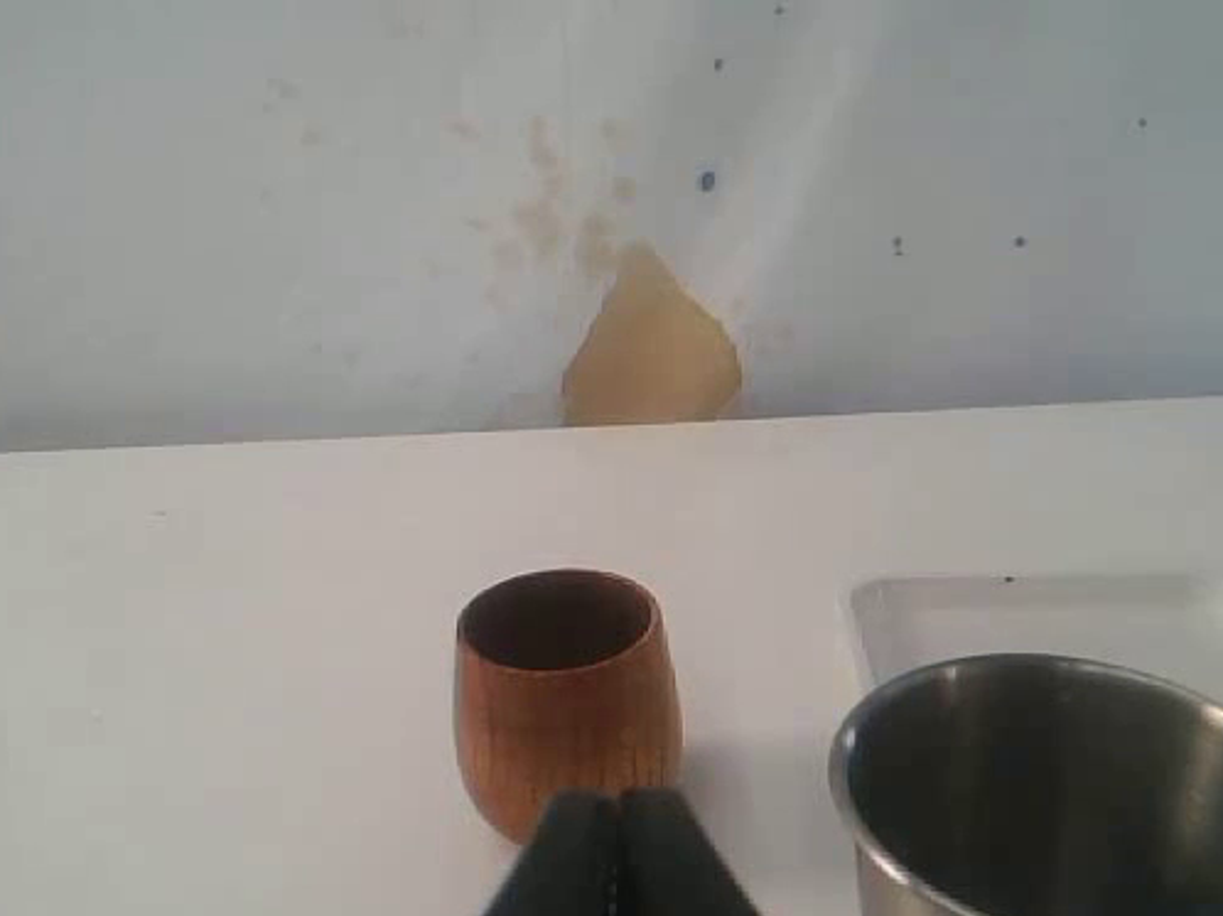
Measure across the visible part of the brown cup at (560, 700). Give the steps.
Actual size ≈ 6.9 cm
Edges: (455, 722), (672, 677)
Size in pixels = √((672 − 455)² + (722 − 677)²) = 222 px
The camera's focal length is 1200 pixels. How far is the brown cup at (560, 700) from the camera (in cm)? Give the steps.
Depth = focal length × actual size / size in pixels = 1200 × 6.9 / 222 = 37.3 cm
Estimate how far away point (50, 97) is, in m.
0.623
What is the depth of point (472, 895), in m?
0.394
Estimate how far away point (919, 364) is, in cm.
72.3
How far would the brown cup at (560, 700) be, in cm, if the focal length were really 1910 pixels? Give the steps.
Depth = focal length × actual size / size in pixels = 1910 × 6.9 / 222 = 59.4 cm
